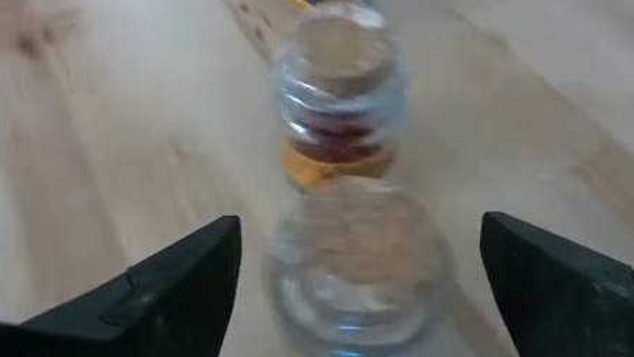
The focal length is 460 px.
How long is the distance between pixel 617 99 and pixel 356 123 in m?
0.129

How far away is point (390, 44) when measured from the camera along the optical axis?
0.408ft

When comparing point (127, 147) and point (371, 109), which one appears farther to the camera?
point (127, 147)

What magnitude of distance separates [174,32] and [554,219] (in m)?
0.182

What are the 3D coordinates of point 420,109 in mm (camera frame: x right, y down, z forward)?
(42, -28, 187)

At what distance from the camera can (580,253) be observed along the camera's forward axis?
8.0 centimetres

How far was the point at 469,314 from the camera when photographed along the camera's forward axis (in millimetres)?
142

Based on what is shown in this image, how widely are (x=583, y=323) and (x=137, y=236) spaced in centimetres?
13.5

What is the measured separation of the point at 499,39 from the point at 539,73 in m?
0.026

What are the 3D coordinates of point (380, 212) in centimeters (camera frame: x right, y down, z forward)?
(1.6, 0.8, 11.6)

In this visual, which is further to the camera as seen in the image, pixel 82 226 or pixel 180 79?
pixel 180 79

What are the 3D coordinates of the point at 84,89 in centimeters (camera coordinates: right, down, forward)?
(-10.1, -3.9, 20.0)

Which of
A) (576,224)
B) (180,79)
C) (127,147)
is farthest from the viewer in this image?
(180,79)

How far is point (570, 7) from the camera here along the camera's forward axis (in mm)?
220

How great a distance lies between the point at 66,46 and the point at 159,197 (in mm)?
105

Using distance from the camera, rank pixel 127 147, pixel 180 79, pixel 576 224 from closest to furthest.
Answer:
1. pixel 576 224
2. pixel 127 147
3. pixel 180 79

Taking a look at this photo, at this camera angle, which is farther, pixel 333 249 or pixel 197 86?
pixel 197 86

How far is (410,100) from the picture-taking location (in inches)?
7.50

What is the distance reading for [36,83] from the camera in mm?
202

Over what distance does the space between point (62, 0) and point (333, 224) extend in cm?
21.2

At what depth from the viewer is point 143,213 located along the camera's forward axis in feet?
0.542

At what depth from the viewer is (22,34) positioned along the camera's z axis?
22.2 cm

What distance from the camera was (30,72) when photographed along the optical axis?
207 mm
